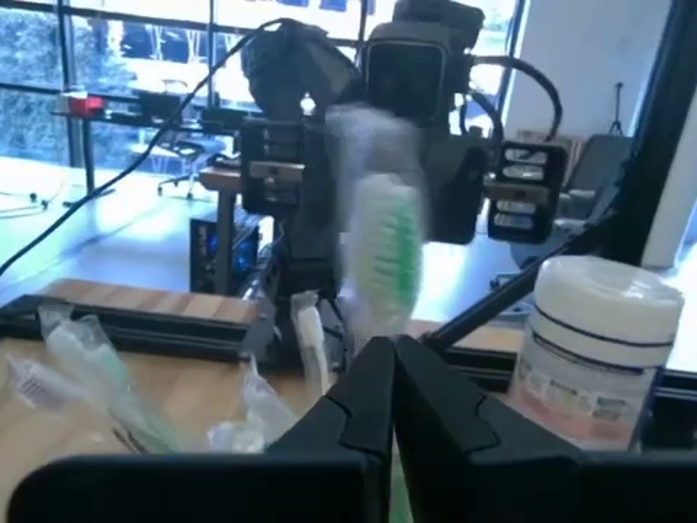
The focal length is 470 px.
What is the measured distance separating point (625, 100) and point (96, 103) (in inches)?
176.94

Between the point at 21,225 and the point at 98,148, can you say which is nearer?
the point at 21,225

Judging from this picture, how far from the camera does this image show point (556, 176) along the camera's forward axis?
26.3 cm

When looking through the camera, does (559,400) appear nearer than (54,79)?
Yes

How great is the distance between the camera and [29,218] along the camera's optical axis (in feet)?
11.875

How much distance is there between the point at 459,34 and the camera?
0.269m

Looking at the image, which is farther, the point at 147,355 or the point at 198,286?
the point at 198,286

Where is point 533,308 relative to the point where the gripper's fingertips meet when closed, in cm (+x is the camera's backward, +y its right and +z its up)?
(-27.2, 14.0, -1.8)

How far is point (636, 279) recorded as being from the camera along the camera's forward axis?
0.364 m

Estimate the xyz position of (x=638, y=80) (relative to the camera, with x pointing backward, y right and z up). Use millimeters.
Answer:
(-4102, 2555, 1594)

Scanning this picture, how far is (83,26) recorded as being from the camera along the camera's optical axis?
3.982 m

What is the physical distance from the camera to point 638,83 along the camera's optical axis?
4.107 metres

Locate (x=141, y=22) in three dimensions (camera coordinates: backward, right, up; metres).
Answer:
(-3.973, -1.748, 2.020)

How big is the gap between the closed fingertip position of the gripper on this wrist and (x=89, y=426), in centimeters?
25.5

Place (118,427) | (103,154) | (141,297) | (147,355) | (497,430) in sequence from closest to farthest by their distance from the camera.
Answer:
(497,430) < (118,427) < (147,355) < (141,297) < (103,154)

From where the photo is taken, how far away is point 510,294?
535 mm

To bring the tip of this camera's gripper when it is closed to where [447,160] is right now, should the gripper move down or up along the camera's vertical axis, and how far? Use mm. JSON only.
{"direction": "up", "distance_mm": 72}

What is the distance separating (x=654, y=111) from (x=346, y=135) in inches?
15.43

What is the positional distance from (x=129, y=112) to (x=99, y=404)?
4055mm

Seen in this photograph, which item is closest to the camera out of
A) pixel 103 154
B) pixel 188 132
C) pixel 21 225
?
pixel 21 225

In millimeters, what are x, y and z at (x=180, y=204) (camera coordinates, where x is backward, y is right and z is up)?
(-4397, -1563, 535)

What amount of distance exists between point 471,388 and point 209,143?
427.1 cm

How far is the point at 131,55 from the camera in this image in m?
4.059

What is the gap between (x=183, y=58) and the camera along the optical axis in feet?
13.324

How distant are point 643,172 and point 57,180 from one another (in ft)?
15.429

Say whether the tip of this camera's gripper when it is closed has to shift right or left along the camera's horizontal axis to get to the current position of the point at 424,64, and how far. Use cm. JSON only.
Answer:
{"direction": "right", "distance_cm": 3.2}

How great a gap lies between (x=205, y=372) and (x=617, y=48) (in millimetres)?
4714
